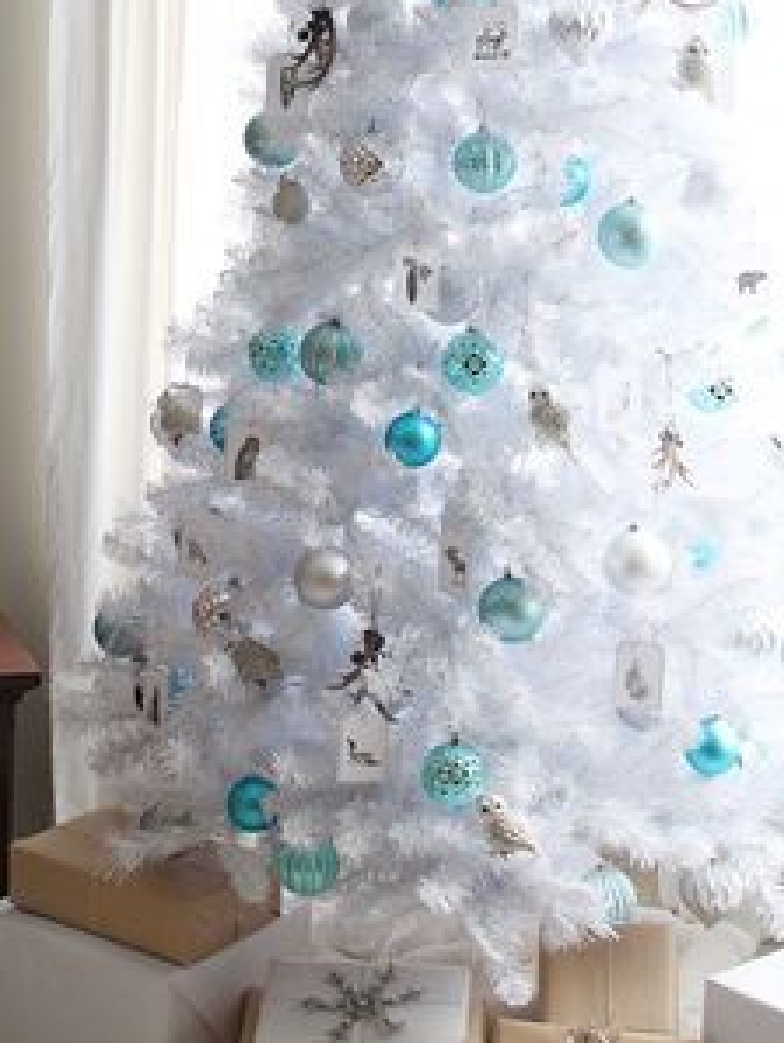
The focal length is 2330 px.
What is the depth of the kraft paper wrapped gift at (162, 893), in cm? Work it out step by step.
Edges: (16, 842), (262, 927)
True size ≈ 31.0 cm
Apparent size = √((262 − 16)² + (927 − 842)²) = 260 px
Depth = focal length × true size ÷ apparent size = 2330 × 31.0 ÷ 260 = 277.8 cm
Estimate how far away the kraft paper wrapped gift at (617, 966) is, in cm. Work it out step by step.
Edges: (539, 973), (679, 973)
True size ≈ 16.0 cm
Apparent size = 679 − 539 = 140 px
Depth = focal length × true size ÷ apparent size = 2330 × 16.0 ÷ 140 = 266.3 cm
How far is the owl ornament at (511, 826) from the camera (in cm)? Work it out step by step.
Edges: (490, 795), (519, 854)
True size ≈ 7.1 cm
Apparent size = √((519 − 490)² + (854 − 795)²) = 66 px
Depth = focal length × true size ÷ apparent size = 2330 × 7.1 ÷ 66 = 250.7 cm
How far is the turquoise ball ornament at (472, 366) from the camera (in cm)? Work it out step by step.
Edges: (472, 328), (472, 395)
True size ≈ 7.4 cm
Apparent size = 395 − 328 = 67 px
Depth = focal length × true size ÷ apparent size = 2330 × 7.4 ÷ 67 = 257.3 cm
